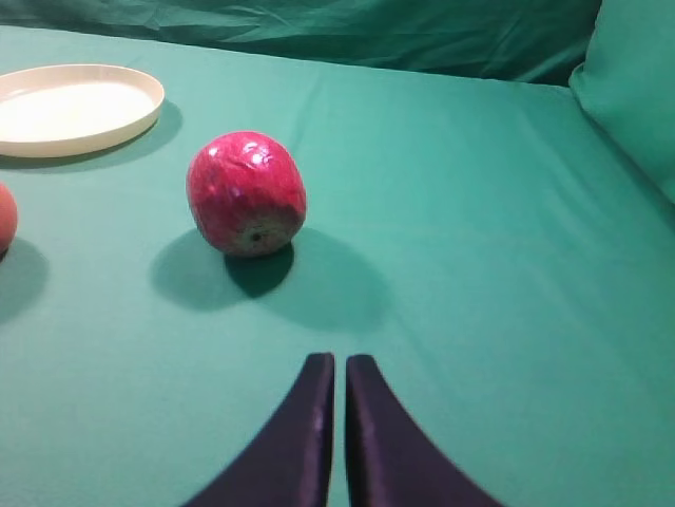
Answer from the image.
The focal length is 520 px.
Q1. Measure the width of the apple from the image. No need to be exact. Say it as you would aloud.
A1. seventy-one millimetres

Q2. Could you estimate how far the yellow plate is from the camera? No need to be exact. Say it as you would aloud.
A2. five hundred thirty-seven millimetres

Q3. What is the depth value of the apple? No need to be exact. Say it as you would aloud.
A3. three hundred four millimetres

